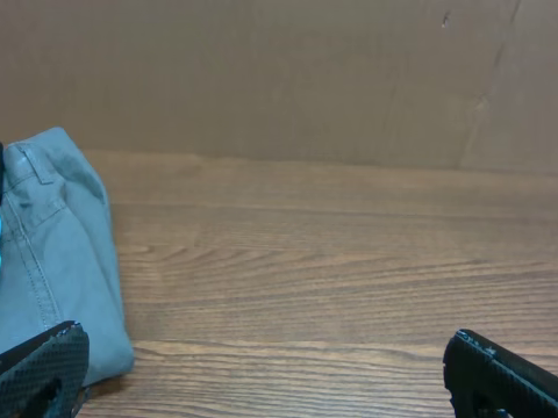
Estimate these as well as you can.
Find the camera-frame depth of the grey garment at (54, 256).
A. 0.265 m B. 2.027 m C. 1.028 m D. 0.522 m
A
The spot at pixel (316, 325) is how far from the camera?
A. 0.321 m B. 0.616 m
A
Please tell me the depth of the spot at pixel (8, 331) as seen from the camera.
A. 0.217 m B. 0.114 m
A
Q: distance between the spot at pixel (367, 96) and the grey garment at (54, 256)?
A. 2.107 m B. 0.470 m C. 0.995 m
B
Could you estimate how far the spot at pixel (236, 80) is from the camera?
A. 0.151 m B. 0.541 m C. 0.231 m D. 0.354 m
B
